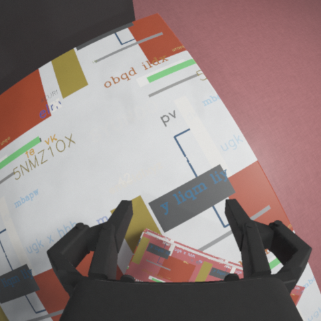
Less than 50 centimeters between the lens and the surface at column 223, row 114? Yes.
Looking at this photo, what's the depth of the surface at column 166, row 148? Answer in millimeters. 213 millimeters.
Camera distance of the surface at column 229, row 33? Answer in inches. 42 inches.
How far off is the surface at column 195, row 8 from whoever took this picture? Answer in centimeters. 111 centimeters.
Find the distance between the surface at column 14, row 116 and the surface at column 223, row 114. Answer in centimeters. 24 centimeters.
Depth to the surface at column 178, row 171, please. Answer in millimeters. 208 millimeters.
